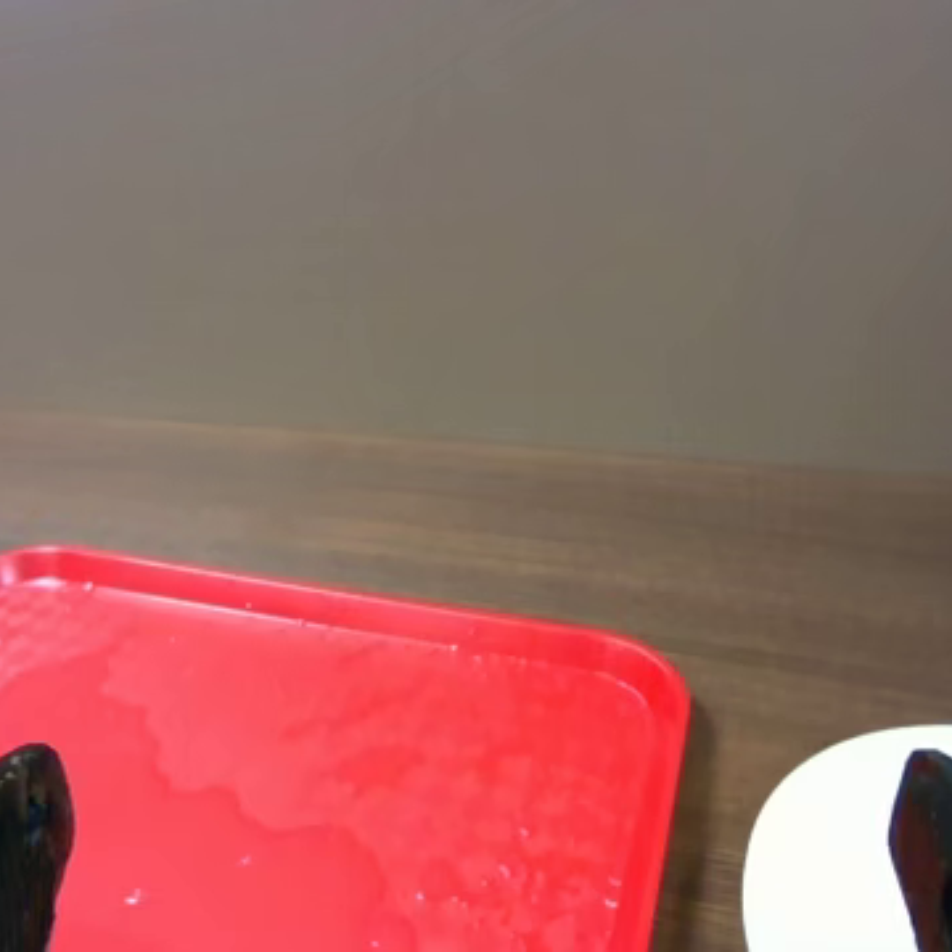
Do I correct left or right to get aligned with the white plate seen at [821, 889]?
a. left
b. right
b
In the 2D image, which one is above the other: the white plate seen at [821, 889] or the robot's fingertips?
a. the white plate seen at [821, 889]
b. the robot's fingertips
b
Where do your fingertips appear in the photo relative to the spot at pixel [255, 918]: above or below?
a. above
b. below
a
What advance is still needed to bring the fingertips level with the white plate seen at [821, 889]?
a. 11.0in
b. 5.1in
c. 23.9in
b
